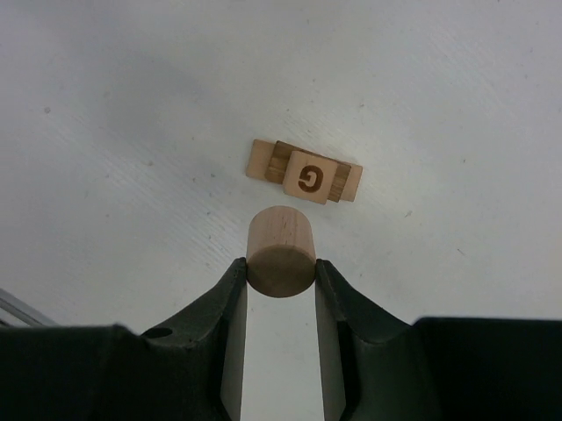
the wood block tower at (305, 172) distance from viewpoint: 230 mm
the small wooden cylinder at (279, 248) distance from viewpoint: 132 mm
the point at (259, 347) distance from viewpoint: 308 mm
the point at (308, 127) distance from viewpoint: 275 mm
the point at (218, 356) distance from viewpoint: 65 mm
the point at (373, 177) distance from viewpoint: 285 mm
